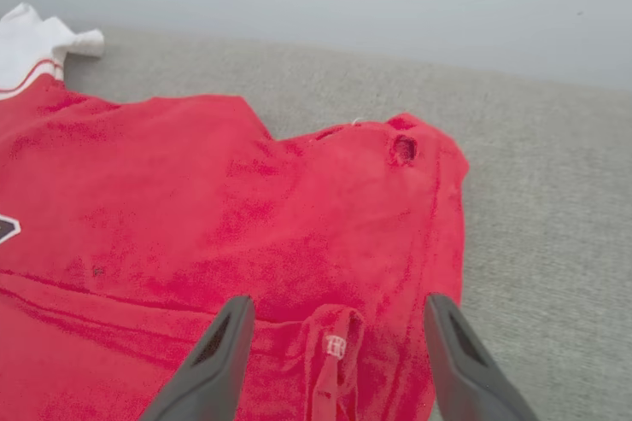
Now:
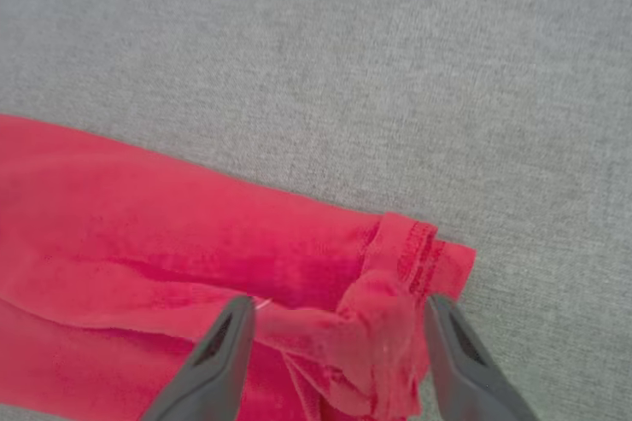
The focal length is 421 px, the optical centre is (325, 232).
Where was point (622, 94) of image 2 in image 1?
[578, 378]
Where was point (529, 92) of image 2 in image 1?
hidden
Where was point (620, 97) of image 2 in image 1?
[576, 382]
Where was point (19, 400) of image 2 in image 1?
out of view
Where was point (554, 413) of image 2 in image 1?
out of view
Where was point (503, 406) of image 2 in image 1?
on the gripper
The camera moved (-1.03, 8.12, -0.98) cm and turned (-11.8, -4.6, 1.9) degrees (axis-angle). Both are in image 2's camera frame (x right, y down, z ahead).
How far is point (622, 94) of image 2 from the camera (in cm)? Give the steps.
Match in image 1: (578, 378)
Lens distortion: small
Corrected for the turn = (578, 378) rotated by (11.8, 4.6, -1.9) degrees = (616, 282)
Parallax in y = 282 - 94 = 188 px
Pixels from centre = 282 - 232 = 50 px
Depth = (focal length · move down - pixels from centre · move ahead) / parallax = (421 · 8.12 - 50 · (-0.98)) / 188 = (3418.52 - (-49)) / 188 = 3467.52 / 188 = 18.4 cm
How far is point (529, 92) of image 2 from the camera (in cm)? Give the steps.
Match in image 1: hidden, so can't triangulate
Estimated depth ≈ 18.5 cm
